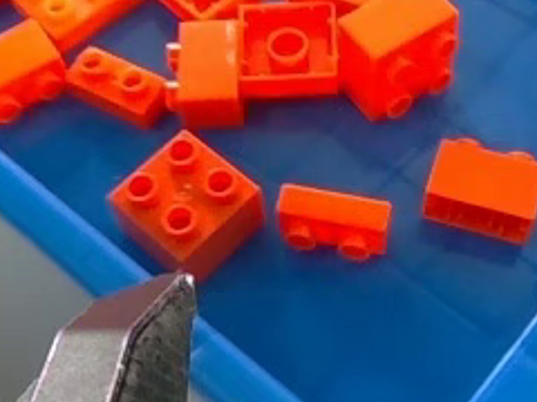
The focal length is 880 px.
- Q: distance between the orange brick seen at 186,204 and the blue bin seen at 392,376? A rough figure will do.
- 3 in.
